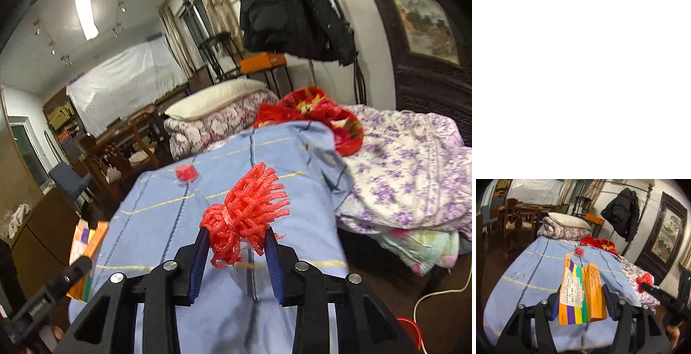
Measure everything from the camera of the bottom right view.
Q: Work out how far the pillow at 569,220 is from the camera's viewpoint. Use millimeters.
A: Approx. 1025 mm.
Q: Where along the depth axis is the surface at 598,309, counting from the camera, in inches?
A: Approx. 3.5 in.
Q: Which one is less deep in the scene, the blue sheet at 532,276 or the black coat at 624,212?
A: The blue sheet.
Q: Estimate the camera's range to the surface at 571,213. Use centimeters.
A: Approx. 168.0 cm.
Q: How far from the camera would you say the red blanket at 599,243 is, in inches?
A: Approx. 45.3 in.
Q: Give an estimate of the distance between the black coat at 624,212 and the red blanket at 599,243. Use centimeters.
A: Approx. 56.8 cm.
